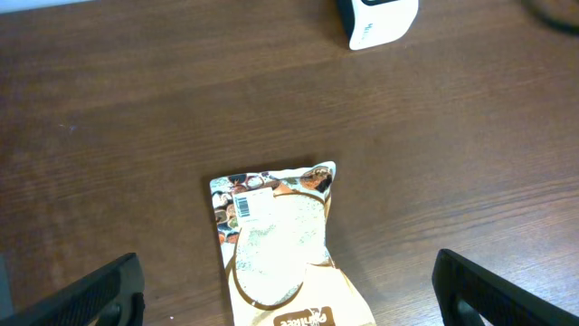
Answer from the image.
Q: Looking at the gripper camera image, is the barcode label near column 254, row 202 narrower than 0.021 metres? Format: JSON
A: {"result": false}
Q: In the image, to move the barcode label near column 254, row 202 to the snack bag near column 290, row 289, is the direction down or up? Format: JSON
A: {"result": "down"}
